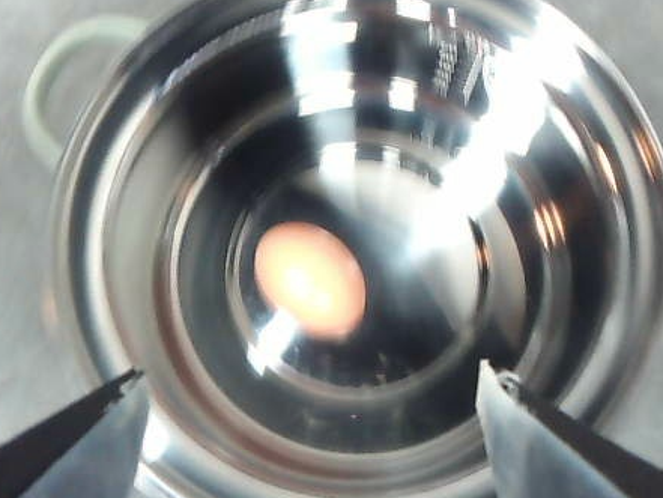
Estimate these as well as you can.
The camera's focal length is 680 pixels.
Need depth of the point at (118,229) from the camera. (Unit: cm) Roughly is fine.
27 centimetres.
Is the point at (490,298) more remote from the camera than the point at (550,140)? Return a boolean.
True
Give me the range from the camera to the point at (345,277). (Unit: cm) Roughly is fine.
35 centimetres.
Looking at this photo, what's the depth of the point at (483,172) (cm)? Roughly is fine.
32 centimetres.
Along the viewing direction, how far away is the point at (274,8) (cm)? Roughly is fine.
27 centimetres.
